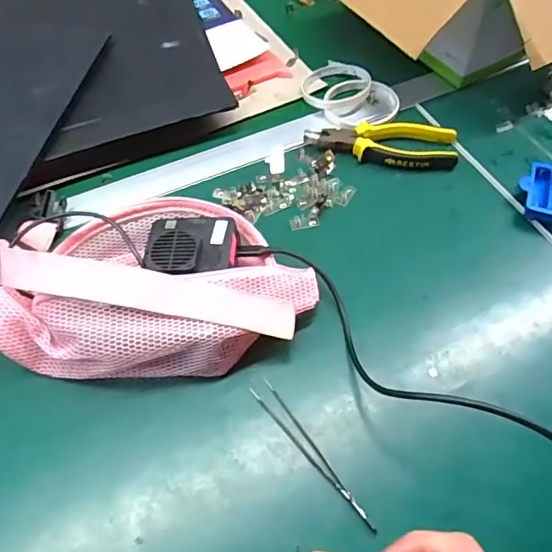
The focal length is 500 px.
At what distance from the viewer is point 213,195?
1.711 feet

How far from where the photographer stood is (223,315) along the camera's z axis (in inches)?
15.11

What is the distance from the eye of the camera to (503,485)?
0.346 metres

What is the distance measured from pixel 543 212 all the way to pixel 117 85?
18.29 inches

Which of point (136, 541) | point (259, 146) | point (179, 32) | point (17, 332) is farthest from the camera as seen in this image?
point (179, 32)

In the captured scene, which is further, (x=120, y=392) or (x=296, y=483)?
(x=120, y=392)

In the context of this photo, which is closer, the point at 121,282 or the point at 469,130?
the point at 121,282

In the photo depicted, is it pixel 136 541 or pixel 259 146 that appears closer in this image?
pixel 136 541

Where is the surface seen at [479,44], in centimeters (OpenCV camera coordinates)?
(22.4, -25.5, 55.0)

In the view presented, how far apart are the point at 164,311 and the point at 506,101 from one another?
18.42 inches

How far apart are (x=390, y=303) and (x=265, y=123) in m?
0.268

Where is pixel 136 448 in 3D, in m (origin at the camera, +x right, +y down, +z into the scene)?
(-0.107, 0.133, 0.385)

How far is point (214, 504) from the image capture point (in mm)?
362

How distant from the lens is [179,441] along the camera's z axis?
38.7cm

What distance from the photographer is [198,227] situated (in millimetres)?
437

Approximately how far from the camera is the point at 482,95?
23.08 inches

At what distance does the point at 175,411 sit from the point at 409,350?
20.1 cm

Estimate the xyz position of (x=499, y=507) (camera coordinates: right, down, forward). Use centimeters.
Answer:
(15.4, 15.9, 34.4)

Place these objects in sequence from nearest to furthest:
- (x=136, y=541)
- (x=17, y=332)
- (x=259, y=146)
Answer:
(x=136, y=541), (x=17, y=332), (x=259, y=146)

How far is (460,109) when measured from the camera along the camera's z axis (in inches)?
22.82

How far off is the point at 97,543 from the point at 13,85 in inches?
19.02

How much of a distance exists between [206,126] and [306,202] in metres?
0.159

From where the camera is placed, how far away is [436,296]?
462mm
